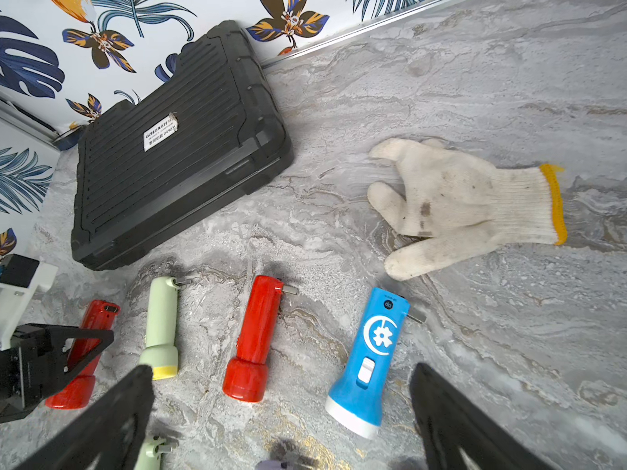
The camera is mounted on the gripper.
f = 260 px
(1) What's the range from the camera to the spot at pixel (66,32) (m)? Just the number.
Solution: 0.439
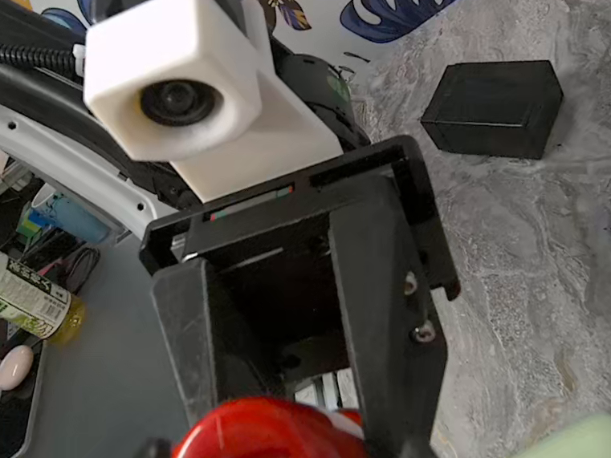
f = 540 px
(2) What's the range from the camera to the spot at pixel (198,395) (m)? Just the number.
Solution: 0.142
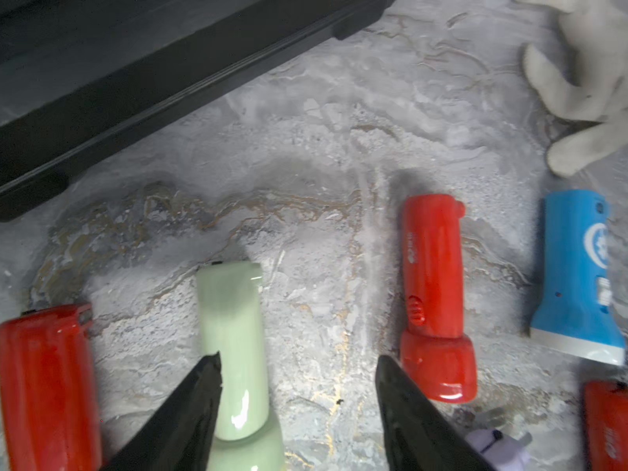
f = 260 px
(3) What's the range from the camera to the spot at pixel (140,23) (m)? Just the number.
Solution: 0.095
